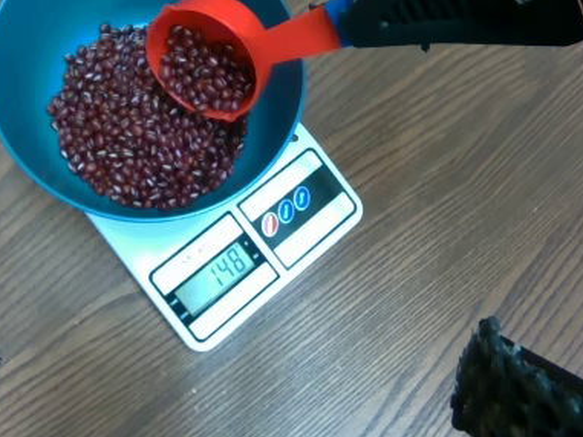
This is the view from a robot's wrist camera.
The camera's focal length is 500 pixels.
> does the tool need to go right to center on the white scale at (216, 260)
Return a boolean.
false
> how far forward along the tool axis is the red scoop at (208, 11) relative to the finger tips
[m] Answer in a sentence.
Counting only the direction the gripper points, the red scoop at (208, 11) is ahead of the jaw tips by 0.166 metres.
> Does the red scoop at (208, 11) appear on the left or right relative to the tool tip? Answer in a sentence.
The red scoop at (208, 11) is positioned to the gripper's left.
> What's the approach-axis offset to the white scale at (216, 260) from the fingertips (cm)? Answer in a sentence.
Along where the gripper points, the separation between its tips and the white scale at (216, 260) is 19.5 centimetres.
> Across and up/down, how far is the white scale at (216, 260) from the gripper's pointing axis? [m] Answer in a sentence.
The in-plane displacement from the gripper axis to the white scale at (216, 260) amounts to 0.010 metres to the left and 0.117 metres down.
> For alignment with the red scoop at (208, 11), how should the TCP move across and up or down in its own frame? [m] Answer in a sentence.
To center the red scoop at (208, 11) on the tool axis, the gripper moves 0.011 metres to the left and 0.041 metres up.
